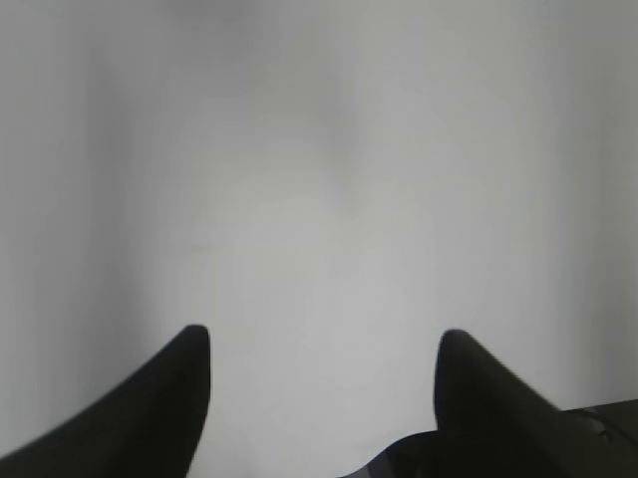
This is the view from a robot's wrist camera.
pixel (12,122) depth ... 31.4 centimetres
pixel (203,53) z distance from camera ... 31.1 centimetres
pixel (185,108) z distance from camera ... 31.5 centimetres
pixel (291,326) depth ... 33.6 centimetres
